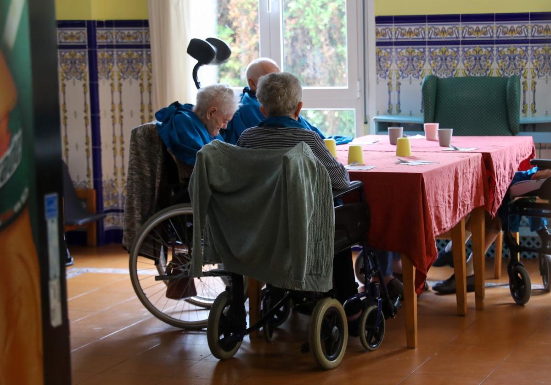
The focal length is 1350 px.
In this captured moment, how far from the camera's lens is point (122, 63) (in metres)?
10.1

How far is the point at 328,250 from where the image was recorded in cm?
468

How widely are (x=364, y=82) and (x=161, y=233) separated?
4010mm

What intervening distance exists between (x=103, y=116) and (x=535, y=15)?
330 cm

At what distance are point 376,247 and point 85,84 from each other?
17.1 ft

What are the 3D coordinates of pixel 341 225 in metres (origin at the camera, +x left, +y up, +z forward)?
(-0.24, -0.12, 4.95)

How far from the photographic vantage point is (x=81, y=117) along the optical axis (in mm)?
10200

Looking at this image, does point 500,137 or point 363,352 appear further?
point 500,137

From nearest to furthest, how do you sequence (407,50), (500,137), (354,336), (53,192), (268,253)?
(53,192)
(268,253)
(354,336)
(500,137)
(407,50)

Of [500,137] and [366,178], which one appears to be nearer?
[366,178]

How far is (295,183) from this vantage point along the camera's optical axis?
4.43 metres

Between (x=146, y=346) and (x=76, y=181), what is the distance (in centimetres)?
476

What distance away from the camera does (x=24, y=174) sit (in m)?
1.51

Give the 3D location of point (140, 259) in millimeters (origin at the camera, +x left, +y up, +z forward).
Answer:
(930, -464, 9351)

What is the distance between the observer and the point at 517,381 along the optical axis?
15.5 ft

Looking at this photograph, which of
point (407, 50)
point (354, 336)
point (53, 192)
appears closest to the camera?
point (53, 192)

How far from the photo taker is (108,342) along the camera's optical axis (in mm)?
5872

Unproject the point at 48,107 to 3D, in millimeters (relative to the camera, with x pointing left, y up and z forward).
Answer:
(248, 94, 1484)

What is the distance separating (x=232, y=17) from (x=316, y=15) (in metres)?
0.67

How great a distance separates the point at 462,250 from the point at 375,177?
3.12 ft

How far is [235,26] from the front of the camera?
1005 cm

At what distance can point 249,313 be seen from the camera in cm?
607
